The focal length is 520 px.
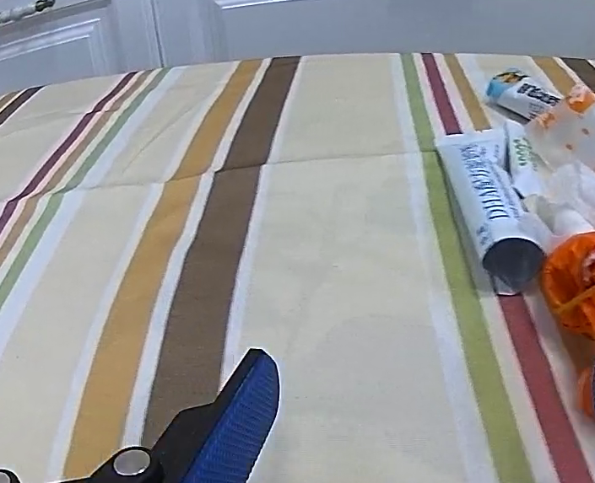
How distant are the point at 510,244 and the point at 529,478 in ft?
0.302

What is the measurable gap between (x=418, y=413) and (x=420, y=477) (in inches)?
1.00

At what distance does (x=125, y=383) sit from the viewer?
7.89 inches

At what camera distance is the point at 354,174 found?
0.298 m

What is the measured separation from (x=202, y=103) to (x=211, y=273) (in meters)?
0.214

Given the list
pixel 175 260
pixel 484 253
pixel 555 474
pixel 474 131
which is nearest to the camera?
pixel 555 474

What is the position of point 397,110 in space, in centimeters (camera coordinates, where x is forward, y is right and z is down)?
(36.5, 7.1, -9.6)

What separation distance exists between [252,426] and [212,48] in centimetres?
66.2

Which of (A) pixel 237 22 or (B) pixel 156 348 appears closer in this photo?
(B) pixel 156 348

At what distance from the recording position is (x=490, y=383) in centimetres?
17.5

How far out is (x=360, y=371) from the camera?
0.190 meters

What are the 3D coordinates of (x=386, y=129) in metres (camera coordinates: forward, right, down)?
(0.341, 0.058, -0.076)

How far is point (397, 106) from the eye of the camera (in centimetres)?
36.8

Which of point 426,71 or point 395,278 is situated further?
point 426,71

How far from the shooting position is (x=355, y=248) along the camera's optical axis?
0.806 feet

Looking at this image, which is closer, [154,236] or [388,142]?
[154,236]

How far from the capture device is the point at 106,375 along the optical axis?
8.06 inches

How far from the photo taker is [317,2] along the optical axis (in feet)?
2.124

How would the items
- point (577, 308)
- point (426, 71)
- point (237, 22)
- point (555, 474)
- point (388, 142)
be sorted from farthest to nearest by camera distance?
1. point (237, 22)
2. point (426, 71)
3. point (388, 142)
4. point (577, 308)
5. point (555, 474)

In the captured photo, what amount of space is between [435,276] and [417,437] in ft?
0.269

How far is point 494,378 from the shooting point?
0.177 meters

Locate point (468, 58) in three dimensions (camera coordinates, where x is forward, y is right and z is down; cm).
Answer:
(44.6, 15.4, -17.2)

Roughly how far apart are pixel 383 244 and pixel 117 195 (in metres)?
0.172
